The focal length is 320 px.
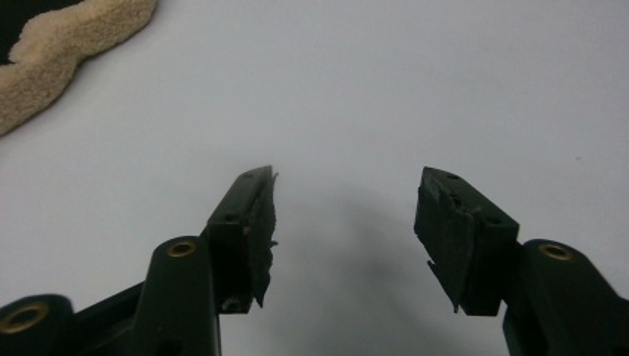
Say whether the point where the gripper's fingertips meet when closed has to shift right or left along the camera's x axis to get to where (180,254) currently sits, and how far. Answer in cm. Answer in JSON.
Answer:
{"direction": "left", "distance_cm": 3.7}

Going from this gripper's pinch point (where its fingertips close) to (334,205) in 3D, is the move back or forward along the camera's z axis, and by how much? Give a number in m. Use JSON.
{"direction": "forward", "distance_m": 0.058}

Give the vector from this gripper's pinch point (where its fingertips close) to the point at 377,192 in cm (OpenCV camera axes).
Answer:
(2.6, 0.1, 6.2)

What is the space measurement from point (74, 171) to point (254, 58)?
0.443ft

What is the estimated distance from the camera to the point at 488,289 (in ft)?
0.243

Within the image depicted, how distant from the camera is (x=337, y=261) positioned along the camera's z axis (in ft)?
0.508

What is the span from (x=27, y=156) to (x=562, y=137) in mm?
321

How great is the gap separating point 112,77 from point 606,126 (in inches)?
12.82

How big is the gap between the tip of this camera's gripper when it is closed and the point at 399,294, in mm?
65

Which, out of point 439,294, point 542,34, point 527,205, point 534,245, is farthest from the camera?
point 542,34

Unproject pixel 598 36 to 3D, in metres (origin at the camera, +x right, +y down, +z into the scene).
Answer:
(0.215, -0.107, 0.242)

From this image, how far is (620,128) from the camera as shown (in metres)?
0.196

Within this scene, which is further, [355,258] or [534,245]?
[355,258]

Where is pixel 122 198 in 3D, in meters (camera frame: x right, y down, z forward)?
(-0.104, 0.011, 0.175)

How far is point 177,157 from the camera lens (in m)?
0.188

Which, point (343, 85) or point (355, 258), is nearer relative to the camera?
point (355, 258)

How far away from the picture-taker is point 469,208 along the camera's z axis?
0.076 metres

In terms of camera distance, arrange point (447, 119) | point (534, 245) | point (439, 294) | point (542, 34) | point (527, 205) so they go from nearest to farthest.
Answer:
point (534, 245) < point (439, 294) < point (527, 205) < point (447, 119) < point (542, 34)

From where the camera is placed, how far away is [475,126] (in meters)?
0.198

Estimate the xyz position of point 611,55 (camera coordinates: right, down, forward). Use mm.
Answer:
(214, -88, 231)

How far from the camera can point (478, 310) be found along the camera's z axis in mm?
76

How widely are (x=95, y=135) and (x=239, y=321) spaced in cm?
14.7

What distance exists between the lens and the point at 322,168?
0.601 ft

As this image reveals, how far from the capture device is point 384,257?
156 millimetres

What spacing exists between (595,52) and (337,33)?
188mm
